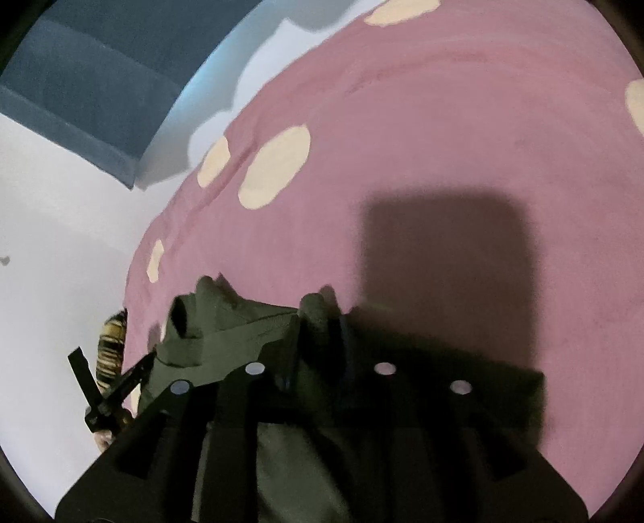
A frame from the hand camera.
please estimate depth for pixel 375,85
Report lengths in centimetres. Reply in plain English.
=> Pixel 375,85 appears at a camera distance of 15.7 centimetres.
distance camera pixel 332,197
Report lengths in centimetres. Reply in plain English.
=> The distance from the camera to pixel 332,197 is 15.9 centimetres.
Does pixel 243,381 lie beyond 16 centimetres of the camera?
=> No
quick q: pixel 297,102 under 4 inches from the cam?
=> No
